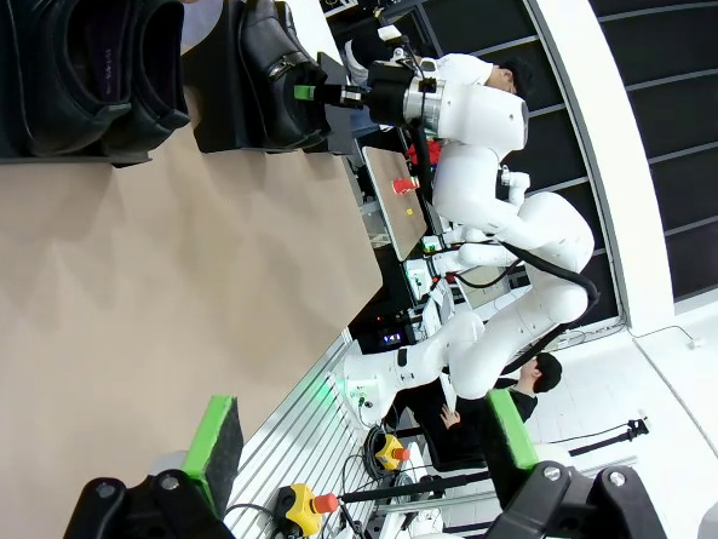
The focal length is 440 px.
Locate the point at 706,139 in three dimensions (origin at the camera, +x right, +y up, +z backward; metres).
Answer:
(3.380, 1.295, -3.198)

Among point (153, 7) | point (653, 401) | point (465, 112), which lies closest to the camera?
point (153, 7)

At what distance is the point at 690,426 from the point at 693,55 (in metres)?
3.400

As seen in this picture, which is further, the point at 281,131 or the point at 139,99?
the point at 281,131

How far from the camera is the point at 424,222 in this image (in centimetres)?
286.3

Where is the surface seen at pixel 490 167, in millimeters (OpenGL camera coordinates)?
(188, 146, -597)

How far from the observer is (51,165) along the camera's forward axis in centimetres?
34.7

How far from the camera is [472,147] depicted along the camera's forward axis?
1.962 feet

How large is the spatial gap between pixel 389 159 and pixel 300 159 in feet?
5.114

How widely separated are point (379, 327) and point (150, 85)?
7.798 ft

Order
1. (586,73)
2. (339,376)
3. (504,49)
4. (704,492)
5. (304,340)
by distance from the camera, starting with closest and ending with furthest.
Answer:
1. (304,340)
2. (339,376)
3. (704,492)
4. (586,73)
5. (504,49)

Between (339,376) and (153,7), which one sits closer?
(153,7)

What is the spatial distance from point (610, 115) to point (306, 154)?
146.71 inches

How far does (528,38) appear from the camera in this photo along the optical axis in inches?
148.09

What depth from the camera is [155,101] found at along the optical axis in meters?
0.305

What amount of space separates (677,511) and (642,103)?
349.0 centimetres

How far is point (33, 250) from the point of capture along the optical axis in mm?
312

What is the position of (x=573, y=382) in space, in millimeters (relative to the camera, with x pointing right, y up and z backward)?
(1879, -979, -3456)

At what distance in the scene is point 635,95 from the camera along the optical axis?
11.052 ft

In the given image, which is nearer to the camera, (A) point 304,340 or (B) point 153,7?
(B) point 153,7

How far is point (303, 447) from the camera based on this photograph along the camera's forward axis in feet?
2.906

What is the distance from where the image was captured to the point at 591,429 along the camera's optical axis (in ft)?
9.165

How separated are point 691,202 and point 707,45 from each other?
5.388 ft
